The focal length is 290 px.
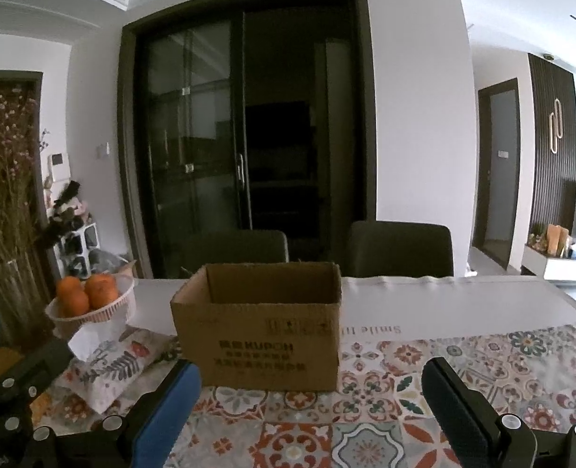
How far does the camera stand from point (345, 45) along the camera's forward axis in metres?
1.510

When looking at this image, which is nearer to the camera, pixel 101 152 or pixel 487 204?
pixel 101 152

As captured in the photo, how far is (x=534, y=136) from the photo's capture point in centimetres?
186.0

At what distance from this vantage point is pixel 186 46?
1.507 meters

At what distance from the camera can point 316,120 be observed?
1667 mm

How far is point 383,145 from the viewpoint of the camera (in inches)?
56.12

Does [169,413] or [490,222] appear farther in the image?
[490,222]

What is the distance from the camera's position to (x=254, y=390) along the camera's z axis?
0.388 metres

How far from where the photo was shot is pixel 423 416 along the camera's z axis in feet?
0.987

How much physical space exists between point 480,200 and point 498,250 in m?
0.738

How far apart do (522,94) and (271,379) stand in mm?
3231

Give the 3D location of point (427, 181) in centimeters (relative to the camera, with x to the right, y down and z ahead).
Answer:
(75.0, -31.1, 144.3)

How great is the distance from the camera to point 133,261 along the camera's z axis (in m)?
1.755

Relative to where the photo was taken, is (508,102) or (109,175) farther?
(508,102)

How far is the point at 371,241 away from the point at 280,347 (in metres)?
0.657

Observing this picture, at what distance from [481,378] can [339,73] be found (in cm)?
172.4

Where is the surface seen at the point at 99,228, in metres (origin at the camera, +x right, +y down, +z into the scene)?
(-1.353, -0.095, 1.771)

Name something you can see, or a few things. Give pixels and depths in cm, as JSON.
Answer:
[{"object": "open-topped brown cardboard box", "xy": [259, 342], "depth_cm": 35.8}, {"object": "patterned tissue pouch", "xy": [108, 371], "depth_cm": 35.8}, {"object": "patterned table runner", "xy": [367, 446], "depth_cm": 27.0}]
